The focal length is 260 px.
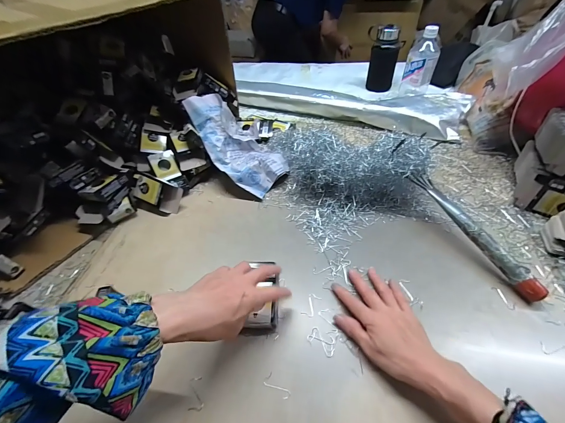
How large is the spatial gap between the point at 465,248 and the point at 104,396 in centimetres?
52.0

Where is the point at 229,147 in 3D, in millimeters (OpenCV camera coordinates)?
(-117, -141, 582)

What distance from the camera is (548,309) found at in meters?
0.37

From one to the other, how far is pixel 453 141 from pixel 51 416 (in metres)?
0.83

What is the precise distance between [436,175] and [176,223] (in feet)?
1.83

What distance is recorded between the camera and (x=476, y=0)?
1909 millimetres

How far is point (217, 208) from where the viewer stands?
0.55 m

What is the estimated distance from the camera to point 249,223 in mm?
518

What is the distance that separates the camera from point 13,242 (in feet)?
1.53

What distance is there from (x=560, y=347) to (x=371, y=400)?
0.26 metres

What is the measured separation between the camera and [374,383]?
322mm

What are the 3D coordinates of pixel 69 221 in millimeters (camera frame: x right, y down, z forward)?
(-447, 22, 547)

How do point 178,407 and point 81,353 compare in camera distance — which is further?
point 178,407

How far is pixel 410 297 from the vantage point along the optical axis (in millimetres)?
396

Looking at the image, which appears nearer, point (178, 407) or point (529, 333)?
point (178, 407)

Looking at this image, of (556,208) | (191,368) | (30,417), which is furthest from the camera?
(556,208)

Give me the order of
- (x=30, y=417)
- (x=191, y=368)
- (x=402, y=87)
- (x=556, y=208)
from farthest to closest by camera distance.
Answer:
(x=402, y=87) → (x=556, y=208) → (x=191, y=368) → (x=30, y=417)

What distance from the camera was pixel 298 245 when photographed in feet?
1.55

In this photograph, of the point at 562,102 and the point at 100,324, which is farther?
the point at 562,102

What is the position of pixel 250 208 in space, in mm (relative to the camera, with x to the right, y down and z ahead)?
(-67, -6, 544)

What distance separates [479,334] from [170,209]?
21.86 inches

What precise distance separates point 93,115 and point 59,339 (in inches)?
20.08

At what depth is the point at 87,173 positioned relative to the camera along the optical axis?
489mm
